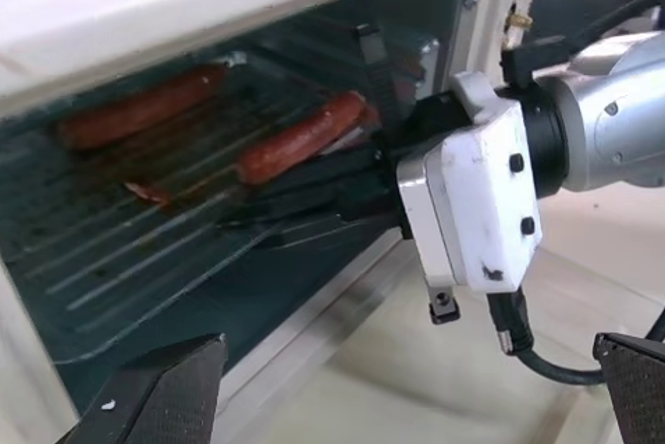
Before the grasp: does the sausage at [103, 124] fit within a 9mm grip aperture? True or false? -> False
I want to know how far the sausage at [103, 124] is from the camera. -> 0.280m
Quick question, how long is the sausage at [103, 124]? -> 0.097m
